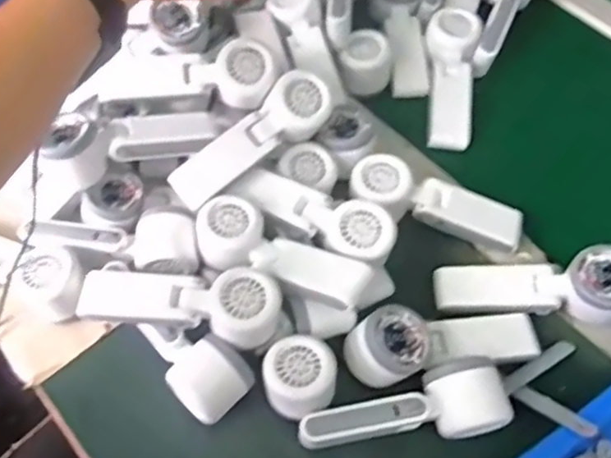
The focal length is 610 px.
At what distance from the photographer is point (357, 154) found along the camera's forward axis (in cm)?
61.0

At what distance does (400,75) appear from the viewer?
72.4 centimetres

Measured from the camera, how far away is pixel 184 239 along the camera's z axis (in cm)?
54.5

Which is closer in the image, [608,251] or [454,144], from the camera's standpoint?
[608,251]

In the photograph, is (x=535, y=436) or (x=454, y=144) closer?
(x=535, y=436)

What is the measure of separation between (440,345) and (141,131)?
334 millimetres

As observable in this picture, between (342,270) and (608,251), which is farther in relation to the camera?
(608,251)

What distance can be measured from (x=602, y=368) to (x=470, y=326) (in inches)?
4.96

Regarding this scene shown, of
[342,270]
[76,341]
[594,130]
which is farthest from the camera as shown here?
[594,130]

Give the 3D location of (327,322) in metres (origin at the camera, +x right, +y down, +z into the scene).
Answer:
(0.018, 0.081, 0.530)

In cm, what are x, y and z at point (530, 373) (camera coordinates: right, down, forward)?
(19.6, 12.7, 55.9)

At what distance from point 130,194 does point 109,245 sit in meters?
0.06

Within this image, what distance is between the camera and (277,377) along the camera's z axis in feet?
1.62

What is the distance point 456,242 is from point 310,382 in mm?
238

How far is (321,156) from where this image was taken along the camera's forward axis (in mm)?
599

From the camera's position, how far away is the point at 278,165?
594mm

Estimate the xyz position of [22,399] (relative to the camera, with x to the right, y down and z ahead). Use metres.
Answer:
(-0.548, 0.331, 1.131)

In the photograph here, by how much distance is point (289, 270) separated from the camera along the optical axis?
516 mm

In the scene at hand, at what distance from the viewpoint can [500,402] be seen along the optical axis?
510 millimetres

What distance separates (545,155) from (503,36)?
340 millimetres

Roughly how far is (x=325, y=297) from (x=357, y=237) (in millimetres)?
65

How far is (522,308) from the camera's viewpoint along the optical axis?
0.58 meters

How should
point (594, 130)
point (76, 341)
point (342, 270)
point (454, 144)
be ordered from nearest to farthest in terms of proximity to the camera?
point (342, 270) → point (76, 341) → point (454, 144) → point (594, 130)
